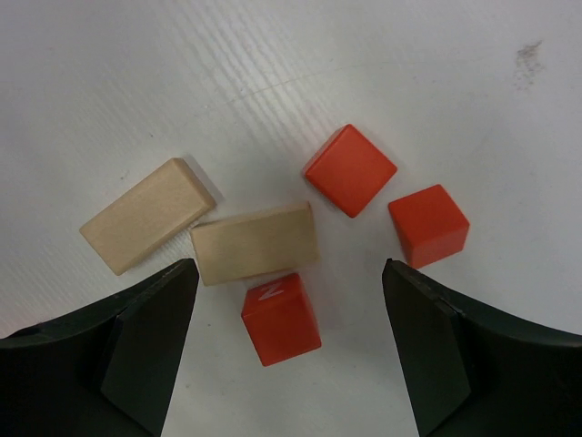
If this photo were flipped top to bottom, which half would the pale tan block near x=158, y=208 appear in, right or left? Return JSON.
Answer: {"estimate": "left"}
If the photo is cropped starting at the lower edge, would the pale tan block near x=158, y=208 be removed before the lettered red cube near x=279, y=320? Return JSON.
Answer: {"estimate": "no"}
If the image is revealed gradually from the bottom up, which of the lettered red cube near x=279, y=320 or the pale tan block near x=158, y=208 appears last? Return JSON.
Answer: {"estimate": "the pale tan block"}
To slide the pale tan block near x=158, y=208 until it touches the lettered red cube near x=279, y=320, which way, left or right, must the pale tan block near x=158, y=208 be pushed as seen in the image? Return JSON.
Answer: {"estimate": "right"}
